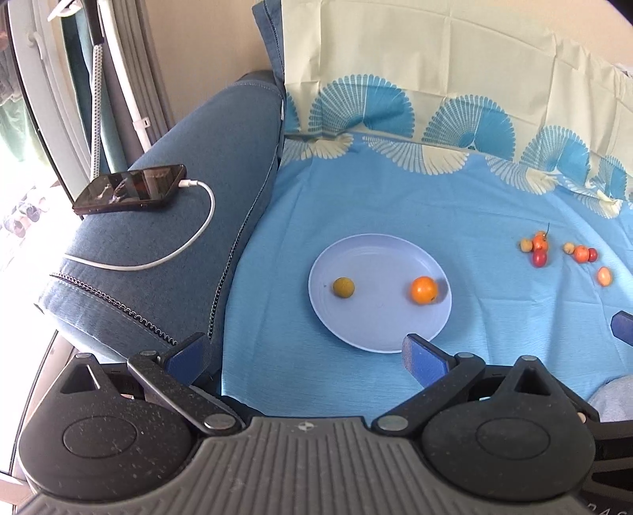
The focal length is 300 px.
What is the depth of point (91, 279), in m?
0.222
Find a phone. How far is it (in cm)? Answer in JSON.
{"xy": [131, 189], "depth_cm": 29.2}
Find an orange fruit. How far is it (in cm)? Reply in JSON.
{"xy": [423, 290], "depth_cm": 35.1}
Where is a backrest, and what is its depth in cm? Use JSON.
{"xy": [435, 60], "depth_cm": 49.7}
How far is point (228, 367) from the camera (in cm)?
28.2
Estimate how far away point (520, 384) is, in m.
0.070
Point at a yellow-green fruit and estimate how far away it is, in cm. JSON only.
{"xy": [343, 287], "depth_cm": 37.3}
